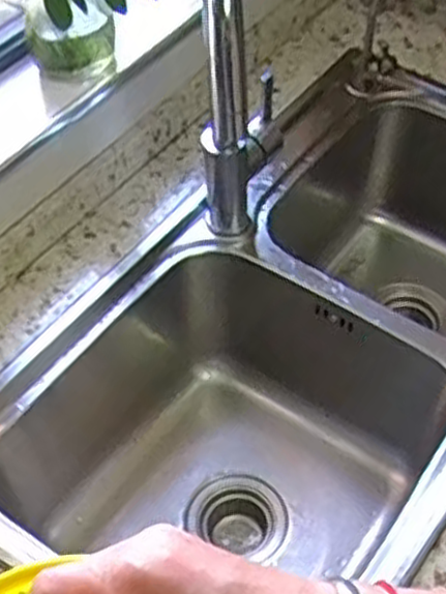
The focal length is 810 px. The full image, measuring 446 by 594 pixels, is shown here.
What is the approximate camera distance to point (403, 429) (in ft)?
2.810

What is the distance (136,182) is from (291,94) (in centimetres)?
24.7

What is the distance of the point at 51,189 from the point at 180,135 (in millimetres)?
187

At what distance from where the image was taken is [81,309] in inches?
31.80

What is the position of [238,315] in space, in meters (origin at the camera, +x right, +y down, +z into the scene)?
(0.018, 0.022, 0.903)

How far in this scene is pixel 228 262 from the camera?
33.87 inches

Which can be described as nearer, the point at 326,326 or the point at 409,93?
the point at 326,326

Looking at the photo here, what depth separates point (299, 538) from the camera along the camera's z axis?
33.82 inches

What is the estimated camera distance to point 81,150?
85.1 centimetres

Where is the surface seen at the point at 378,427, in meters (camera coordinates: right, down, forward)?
(0.171, 0.144, 0.876)

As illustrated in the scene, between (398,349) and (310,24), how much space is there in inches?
19.34

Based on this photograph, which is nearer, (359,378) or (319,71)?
(359,378)

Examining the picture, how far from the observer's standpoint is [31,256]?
82.9 cm

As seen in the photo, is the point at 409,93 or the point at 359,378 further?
the point at 409,93

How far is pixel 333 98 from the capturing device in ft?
3.331

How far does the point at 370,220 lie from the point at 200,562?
85.4 cm

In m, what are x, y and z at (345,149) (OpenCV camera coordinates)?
(0.156, -0.184, 1.050)

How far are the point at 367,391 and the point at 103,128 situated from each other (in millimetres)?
386

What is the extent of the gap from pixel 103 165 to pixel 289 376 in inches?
11.90

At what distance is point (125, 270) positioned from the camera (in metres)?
0.841

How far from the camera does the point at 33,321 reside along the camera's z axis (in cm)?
79.2
